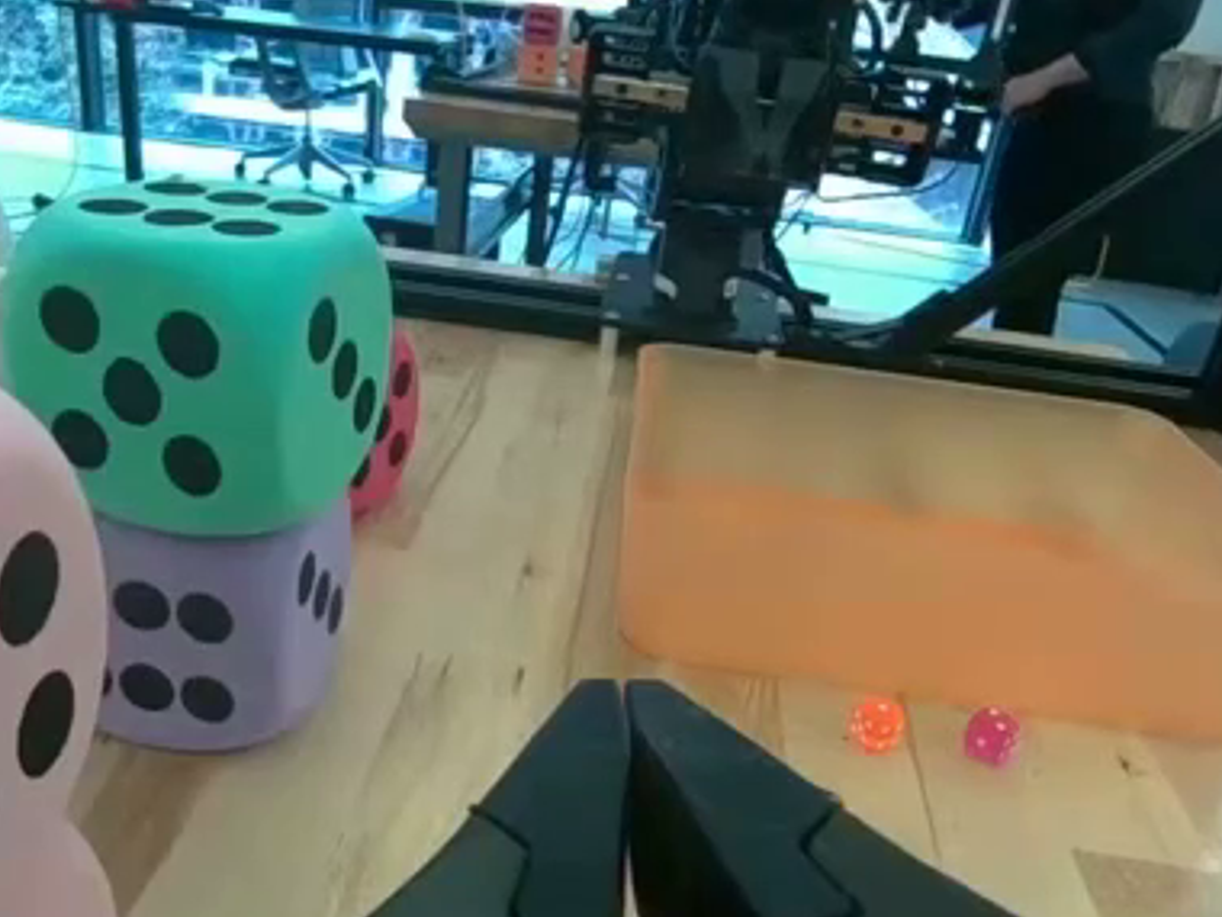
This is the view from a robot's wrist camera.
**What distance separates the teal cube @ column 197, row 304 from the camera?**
approximately 24.6cm

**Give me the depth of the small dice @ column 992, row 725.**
approximately 35.9cm

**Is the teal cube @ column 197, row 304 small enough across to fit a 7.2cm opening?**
no

